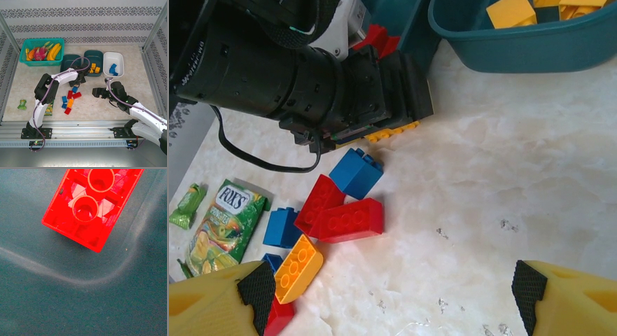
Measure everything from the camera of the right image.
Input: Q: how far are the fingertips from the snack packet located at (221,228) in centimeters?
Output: It's 36.5cm.
